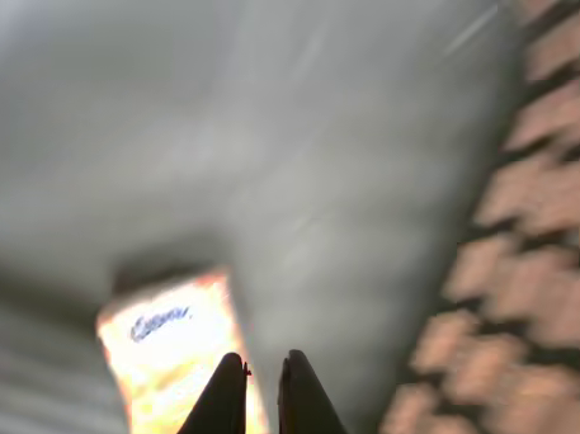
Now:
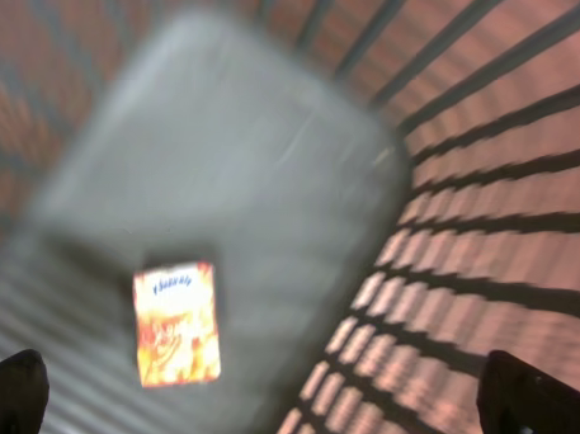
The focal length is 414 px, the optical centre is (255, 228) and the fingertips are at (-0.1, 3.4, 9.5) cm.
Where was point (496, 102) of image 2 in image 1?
out of view
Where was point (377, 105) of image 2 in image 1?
out of view
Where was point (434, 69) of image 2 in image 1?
out of view
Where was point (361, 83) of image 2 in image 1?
out of view
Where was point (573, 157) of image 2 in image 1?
out of view
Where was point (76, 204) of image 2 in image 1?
out of view
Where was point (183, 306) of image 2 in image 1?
[188, 352]
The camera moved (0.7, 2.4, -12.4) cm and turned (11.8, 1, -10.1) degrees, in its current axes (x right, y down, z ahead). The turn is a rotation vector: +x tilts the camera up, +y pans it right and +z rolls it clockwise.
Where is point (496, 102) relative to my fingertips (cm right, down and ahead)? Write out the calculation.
Same point in image 1: out of view, so can't triangulate
Estimated depth ≈ 22.6 cm
Right of the camera ≈ 13.4 cm
Down from the camera ≈ -7.0 cm
Offset = (right, down, depth) − fingertips = (13.4, -7.0, 22.6) − (-0.1, 3.4, 9.5) = (13.5, -10.4, 13.1) cm
Would the fingertips close on that exact spot? no
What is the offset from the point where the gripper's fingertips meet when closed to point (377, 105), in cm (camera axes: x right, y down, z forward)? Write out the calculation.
Same point in image 1: out of view, so can't triangulate
Estimated depth ≈ 30.8 cm
Right of the camera = (x − centre x) × depth ÷ focal length = (377 − 255) × 30.8 ÷ 414 = 9.1 cm
Down from the camera = (y − centre y) × depth ÷ focal length = (105 − 228) × 30.8 ÷ 414 = -9.2 cm
Offset = (right, down, depth) − fingertips = (9.1, -9.2, 30.8) − (-0.1, 3.4, 9.5) = (9.2, -12.6, 21.3) cm
Would the fingertips close on that exact spot? no
